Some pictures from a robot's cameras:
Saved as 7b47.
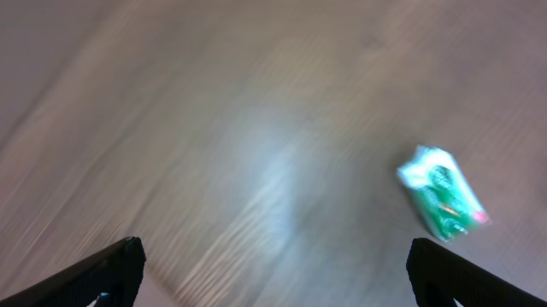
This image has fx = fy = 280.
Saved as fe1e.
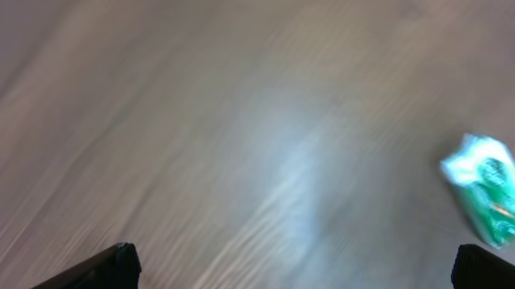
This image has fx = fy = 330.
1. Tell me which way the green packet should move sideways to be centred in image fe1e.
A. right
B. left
B. left
